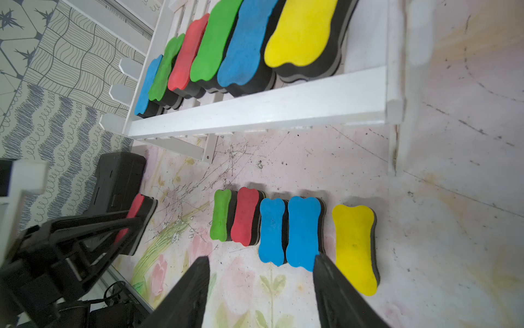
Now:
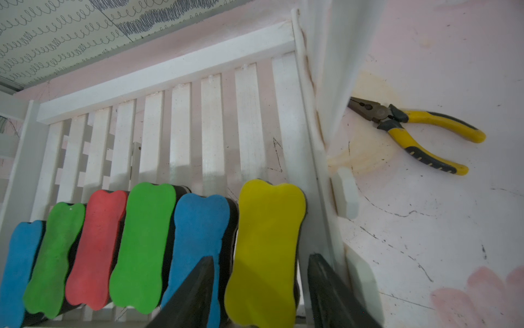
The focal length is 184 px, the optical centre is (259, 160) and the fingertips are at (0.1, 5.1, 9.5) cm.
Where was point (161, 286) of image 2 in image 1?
[221, 59]
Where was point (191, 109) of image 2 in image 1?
out of view
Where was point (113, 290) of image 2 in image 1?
[191, 73]
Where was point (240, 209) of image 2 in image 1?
out of view
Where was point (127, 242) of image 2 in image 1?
[204, 41]
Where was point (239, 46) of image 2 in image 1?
out of view
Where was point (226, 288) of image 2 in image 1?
[268, 42]
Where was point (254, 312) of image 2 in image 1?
[288, 50]
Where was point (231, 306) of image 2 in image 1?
[269, 54]
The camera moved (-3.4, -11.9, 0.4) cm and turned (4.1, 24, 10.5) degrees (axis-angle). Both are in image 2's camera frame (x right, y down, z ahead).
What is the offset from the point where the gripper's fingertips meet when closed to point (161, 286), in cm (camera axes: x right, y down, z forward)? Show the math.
In image 1: (221, 59)
Lens distortion: small
Without the rotation = (221, 59) rotated by (-4.1, -24, -10.5) degrees = (109, 73)
Shift in y = 73 - 286 = -213 px
Pixels from centre = 73 - 160 = -87 px
Depth = (focal length * move down - pixels from centre * move ahead) / shift = (184 * (-11.9) - (-87) * 0.4) / (-213) = (-2189.6 - (-34.8)) / (-213) = -2154.8 / (-213) = 10.1 cm
Right of the camera ~ -5.4 cm
Down from the camera ~ 6.5 cm
Offset = (right, down, depth) - fingertips = (-5.4, 6.5, 10.1) - (0.1, 5.1, 9.5) = (-5.5, 1.4, 0.6) cm
Would the fingertips close on that exact spot? no
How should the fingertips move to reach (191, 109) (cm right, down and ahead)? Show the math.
In image 1: out of view, so can't triangulate
Estimated depth ~ 16.1 cm
Right of the camera ~ -5.9 cm
Down from the camera ~ -4.2 cm
Offset = (right, down, depth) - fingertips = (-5.9, -4.2, 16.1) - (0.1, 5.1, 9.5) = (-6.0, -9.3, 6.6) cm
Would the fingertips close on that exact spot? no
